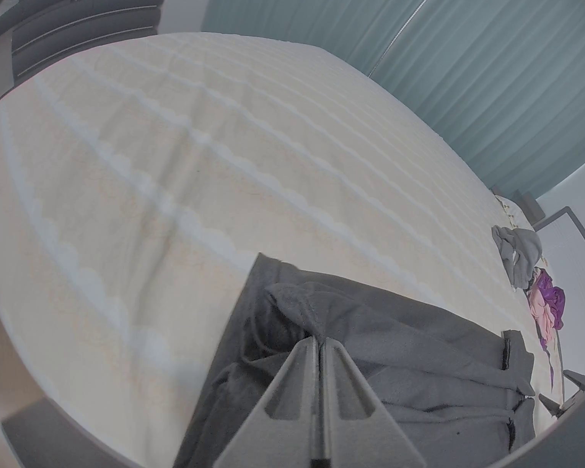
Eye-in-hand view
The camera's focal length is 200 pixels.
Operator: Which is closer to the camera if you compare the spot at pixel (220, 286) and the spot at pixel (400, 289)?
Robot: The spot at pixel (220, 286)
Operator: What depth would a depth sensor at the camera report for the spot at pixel (453, 301)? Roughly is fine.
Robot: 199mm
Operator: So how far away from us is the spot at pixel (426, 292) in this picture? Roughly is fine.
Robot: 188mm
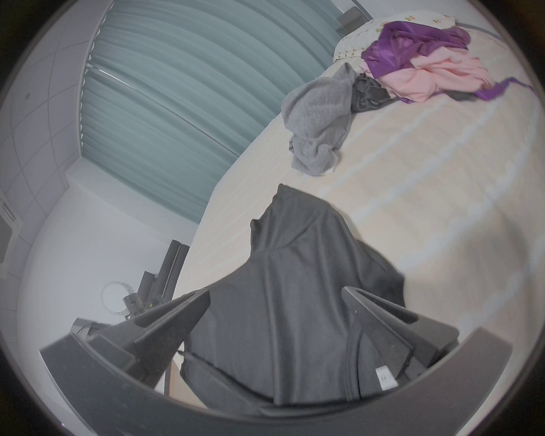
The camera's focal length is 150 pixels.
Operator: Which is closer to the camera if you compare the spot at pixel (341, 273) and the spot at pixel (306, 241)?
Robot: The spot at pixel (341, 273)
Operator: What depth would a depth sensor at the camera report for the spot at pixel (190, 151)? Roughly is fine.
Robot: 1469mm
Operator: So how far away from us is the spot at pixel (136, 227) in this picture? Roughly is fine.
Robot: 1829mm
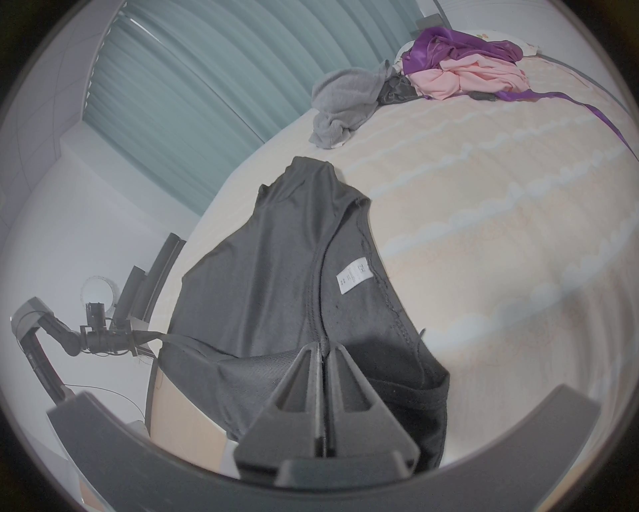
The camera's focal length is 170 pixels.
Operator: Which is closer to the camera if you compare the spot at pixel (164, 231) and the spot at pixel (249, 129)?
Robot: The spot at pixel (249, 129)
Operator: What depth would a depth sensor at the camera report for the spot at pixel (303, 310)? Roughly is fine.
Robot: 153mm
Operator: So how far away from us is the spot at pixel (193, 225) in this picture? Roughly is fine.
Robot: 2181mm
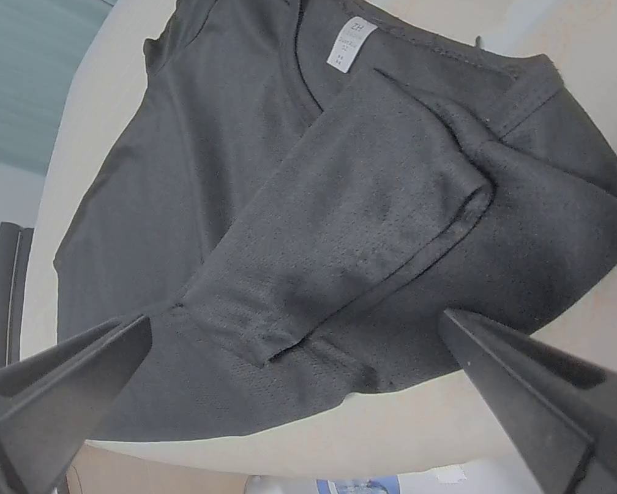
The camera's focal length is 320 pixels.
Operator: Which is closer to the camera if you compare the spot at pixel (70, 47) and the spot at pixel (209, 231)?
Robot: The spot at pixel (209, 231)
Operator: What depth would a depth sensor at the camera report for the spot at pixel (490, 241)? Roughly is fine.
Robot: 96mm
Operator: So how far away from us is the spot at pixel (358, 388) in this picture? Roughly is fine.
Robot: 122mm
